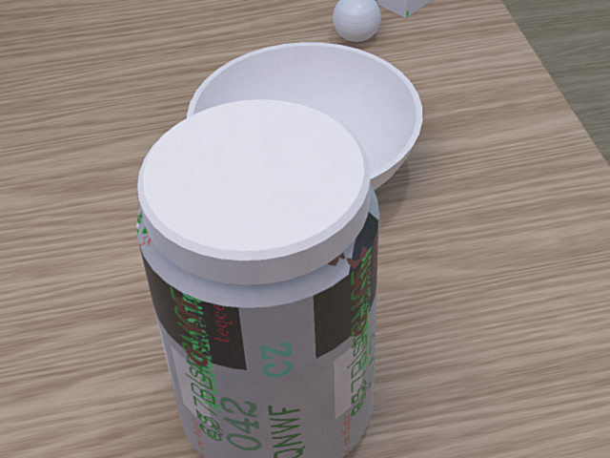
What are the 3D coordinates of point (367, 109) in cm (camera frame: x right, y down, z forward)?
(3.3, -6.4, 50.7)

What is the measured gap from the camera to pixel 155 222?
0.29 meters

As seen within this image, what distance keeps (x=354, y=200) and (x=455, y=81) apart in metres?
0.27

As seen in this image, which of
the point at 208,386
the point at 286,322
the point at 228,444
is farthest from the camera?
the point at 228,444

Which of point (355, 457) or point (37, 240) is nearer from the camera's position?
point (355, 457)

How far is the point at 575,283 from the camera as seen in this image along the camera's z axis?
439 millimetres

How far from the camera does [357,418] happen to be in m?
0.37

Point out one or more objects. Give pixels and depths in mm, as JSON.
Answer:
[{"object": "ball", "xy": [356, 19], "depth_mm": 554}]

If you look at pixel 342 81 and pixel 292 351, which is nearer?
pixel 292 351

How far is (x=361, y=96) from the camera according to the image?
1.670ft

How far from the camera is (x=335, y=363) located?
0.33 metres

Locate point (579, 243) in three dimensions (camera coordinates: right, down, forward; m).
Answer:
(0.132, 0.007, 0.456)

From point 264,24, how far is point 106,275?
0.21 m

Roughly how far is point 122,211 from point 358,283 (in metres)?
0.21

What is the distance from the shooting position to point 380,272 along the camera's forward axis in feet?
1.47

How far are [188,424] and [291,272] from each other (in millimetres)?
110

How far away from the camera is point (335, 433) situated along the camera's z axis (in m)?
0.36

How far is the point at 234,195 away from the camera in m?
0.30
